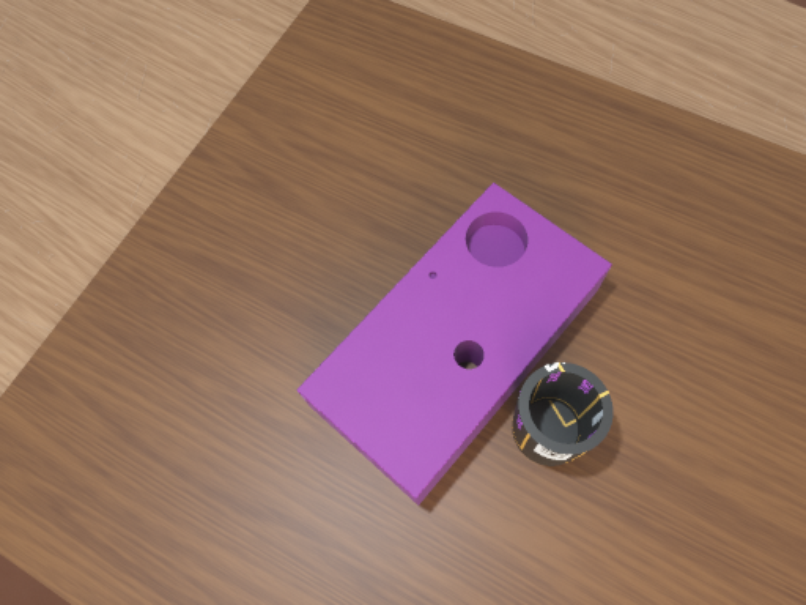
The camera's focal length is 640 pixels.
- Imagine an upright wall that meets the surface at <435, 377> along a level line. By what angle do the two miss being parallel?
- ~90°
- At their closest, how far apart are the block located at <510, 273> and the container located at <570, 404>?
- ~6 mm
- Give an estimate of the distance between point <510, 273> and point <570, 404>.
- ~77 mm
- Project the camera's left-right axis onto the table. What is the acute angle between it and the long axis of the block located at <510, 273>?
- ~48°
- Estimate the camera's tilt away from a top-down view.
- ~23°
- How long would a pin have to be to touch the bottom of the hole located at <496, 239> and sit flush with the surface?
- ~15 mm
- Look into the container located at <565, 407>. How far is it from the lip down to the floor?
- ~49 mm
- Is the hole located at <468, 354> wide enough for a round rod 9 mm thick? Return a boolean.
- true
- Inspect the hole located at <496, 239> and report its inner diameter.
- ~34 mm
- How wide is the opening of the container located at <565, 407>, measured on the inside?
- ~34 mm
